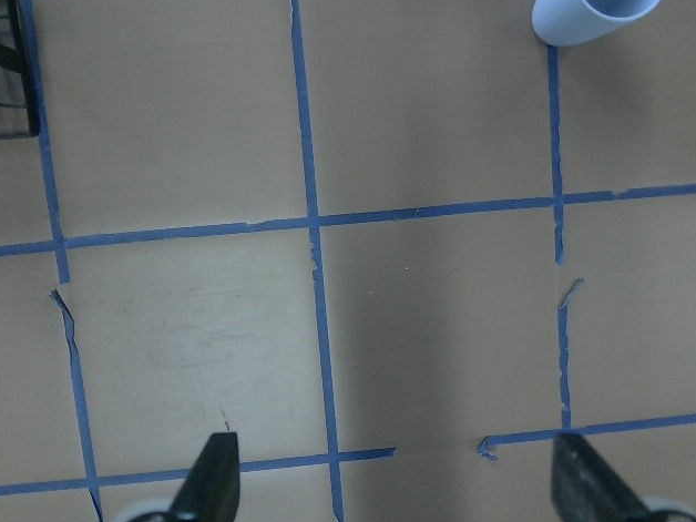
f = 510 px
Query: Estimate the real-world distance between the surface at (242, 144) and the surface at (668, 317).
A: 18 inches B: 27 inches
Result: A
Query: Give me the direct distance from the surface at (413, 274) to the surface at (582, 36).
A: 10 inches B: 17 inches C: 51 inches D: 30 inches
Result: A
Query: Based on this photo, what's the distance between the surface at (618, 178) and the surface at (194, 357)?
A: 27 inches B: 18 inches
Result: B
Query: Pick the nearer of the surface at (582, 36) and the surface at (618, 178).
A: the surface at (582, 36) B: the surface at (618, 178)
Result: A
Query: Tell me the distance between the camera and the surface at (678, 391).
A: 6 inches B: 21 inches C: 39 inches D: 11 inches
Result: B
